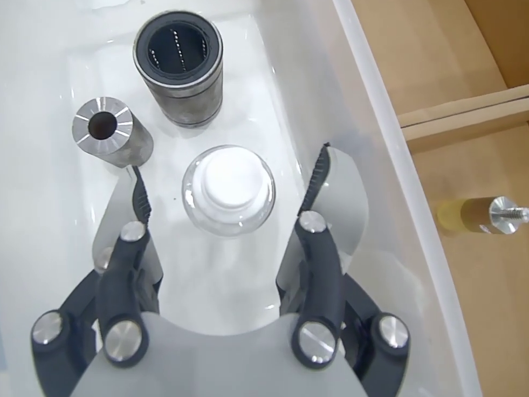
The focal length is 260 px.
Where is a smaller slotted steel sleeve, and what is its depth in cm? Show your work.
Location: (111, 132)
Edge pixels: (101, 158), (127, 105)
Apparent size = sqrt((127 - 101)^2 + (158 - 105)^2) = 59 px
Real size ≈ 3.6 cm
Depth = focal length * real size / apparent size = 260 * 3.6 / 59 = 15.9 cm
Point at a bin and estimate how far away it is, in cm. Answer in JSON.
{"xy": [370, 67], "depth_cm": 11.8}
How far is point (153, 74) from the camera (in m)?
0.143
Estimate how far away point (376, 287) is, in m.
0.140
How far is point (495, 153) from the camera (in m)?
0.206
